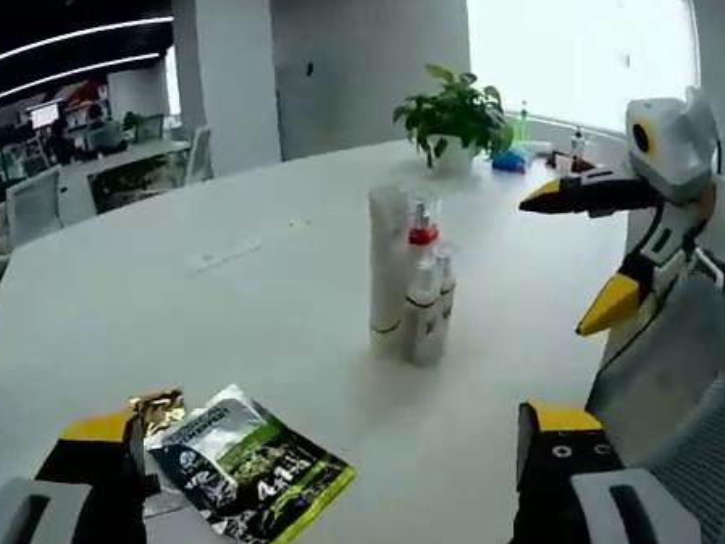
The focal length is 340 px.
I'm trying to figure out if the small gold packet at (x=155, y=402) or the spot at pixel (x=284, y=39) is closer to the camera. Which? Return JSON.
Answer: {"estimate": "small gold packet at (x=155, y=402)"}
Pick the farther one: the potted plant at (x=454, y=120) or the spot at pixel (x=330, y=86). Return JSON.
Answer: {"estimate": "spot at pixel (x=330, y=86)"}
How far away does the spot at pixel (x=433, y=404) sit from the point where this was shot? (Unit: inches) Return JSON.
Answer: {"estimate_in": 12.4}
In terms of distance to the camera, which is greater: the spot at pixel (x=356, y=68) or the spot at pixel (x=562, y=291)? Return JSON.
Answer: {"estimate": "spot at pixel (x=356, y=68)"}
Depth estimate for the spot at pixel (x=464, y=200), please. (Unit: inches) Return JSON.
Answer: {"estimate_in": 32.8}
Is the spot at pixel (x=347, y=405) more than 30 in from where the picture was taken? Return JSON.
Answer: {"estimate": false}
